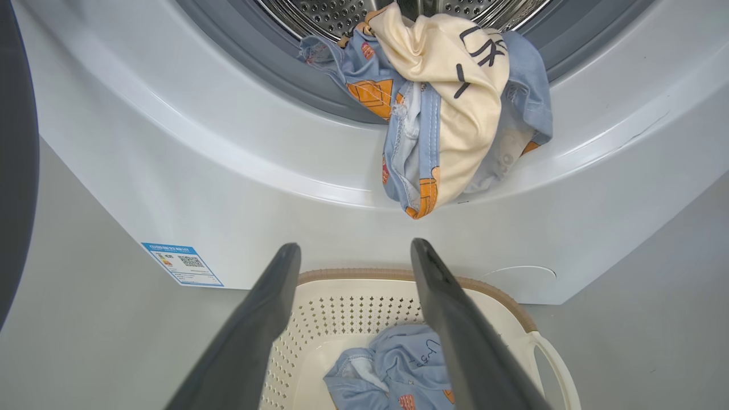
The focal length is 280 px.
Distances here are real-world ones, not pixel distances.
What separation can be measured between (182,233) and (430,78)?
0.960ft

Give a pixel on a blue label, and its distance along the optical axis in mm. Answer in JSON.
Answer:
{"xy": [182, 263], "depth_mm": 355}

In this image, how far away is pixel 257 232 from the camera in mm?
297

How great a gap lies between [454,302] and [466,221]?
0.701 feet

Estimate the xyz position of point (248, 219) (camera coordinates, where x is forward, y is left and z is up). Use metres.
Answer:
(0.280, 0.114, -0.020)

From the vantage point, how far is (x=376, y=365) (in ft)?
1.091

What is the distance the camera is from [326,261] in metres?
0.336

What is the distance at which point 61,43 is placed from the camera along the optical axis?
163mm

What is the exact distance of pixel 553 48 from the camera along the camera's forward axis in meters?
0.181

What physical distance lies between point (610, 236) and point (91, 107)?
0.471 metres

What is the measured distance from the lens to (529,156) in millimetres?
235

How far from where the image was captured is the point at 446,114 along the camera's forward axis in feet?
0.569

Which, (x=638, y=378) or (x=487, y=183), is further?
(x=638, y=378)

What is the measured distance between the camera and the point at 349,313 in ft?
1.183

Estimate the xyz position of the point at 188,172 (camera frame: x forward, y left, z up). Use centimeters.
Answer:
(23.6, 14.7, 2.3)

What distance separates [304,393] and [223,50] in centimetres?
37.2

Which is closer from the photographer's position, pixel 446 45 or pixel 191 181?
pixel 446 45

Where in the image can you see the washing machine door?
[13,171]
